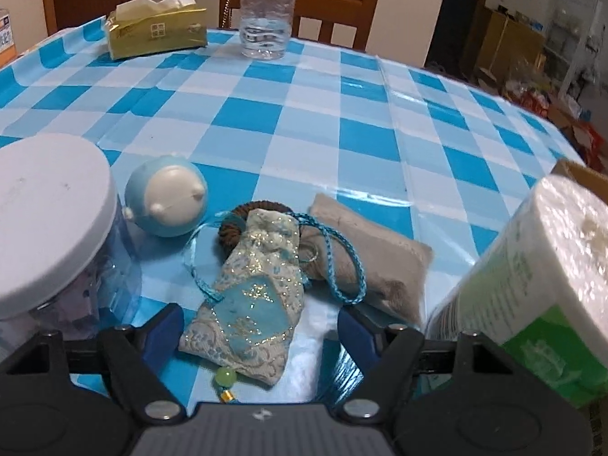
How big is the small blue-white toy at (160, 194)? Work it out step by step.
Physical span ≈ 4.4 cm
Opposite edges: (124, 191), (207, 200)
Span in the image = √((207 - 124)² + (200 - 191)²) = 83 px
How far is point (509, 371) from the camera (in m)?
0.06
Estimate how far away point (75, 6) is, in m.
1.48
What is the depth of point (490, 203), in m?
0.24
